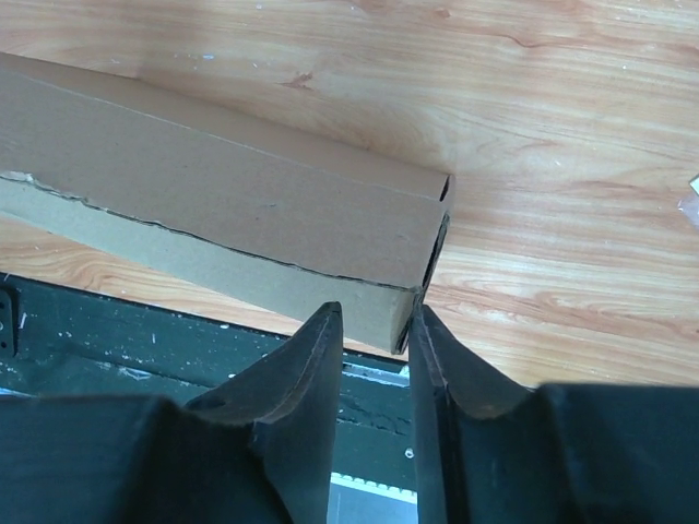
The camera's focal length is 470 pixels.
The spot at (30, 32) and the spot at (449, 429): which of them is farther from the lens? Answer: The spot at (30, 32)
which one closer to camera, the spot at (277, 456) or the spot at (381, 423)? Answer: The spot at (277, 456)
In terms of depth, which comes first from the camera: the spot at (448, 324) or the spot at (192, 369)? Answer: The spot at (448, 324)
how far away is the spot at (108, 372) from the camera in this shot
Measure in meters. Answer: Roughly 0.443 m
